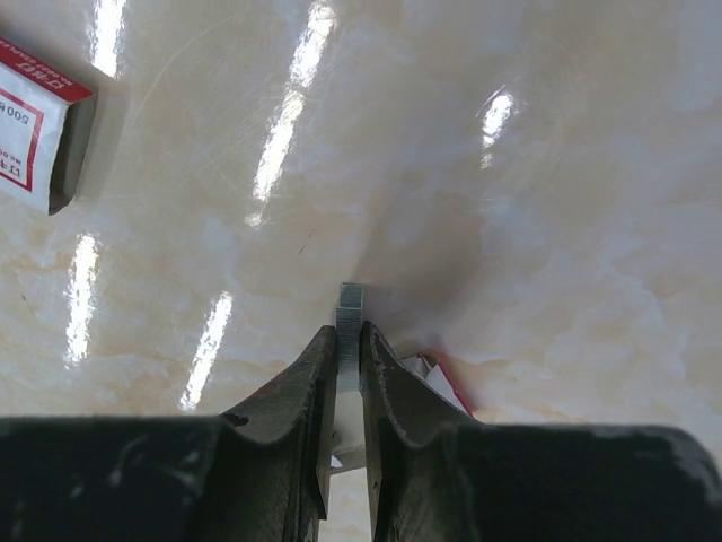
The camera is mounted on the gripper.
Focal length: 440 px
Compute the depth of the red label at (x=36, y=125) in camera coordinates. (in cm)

About 11.3 centimetres.

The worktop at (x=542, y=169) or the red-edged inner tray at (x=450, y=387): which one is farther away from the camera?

The red-edged inner tray.

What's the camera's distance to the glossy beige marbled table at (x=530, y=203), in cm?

About 12.1 centimetres.

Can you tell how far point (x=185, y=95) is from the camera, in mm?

About 118 millimetres.

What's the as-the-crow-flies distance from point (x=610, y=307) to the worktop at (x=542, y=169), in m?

About 0.051 metres.

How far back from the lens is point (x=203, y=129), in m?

About 0.122 metres.

